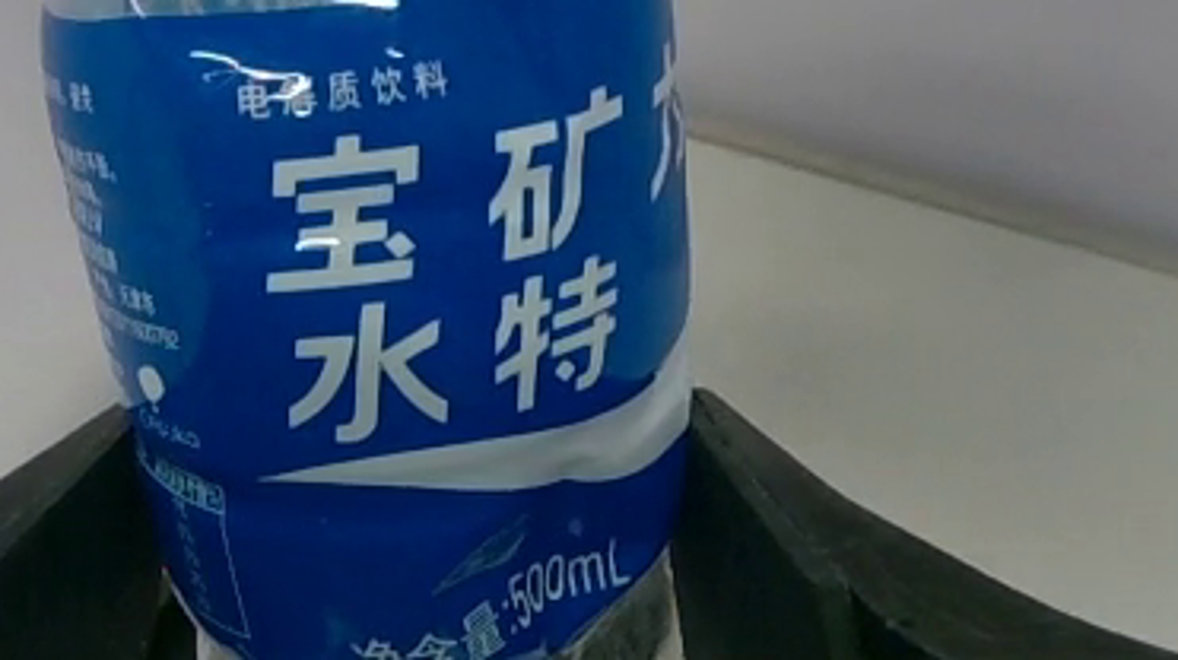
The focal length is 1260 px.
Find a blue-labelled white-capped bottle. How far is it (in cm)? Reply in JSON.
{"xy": [363, 33], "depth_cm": 9.4}
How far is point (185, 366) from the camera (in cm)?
10.6
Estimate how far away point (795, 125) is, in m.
0.594
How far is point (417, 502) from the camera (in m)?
0.108
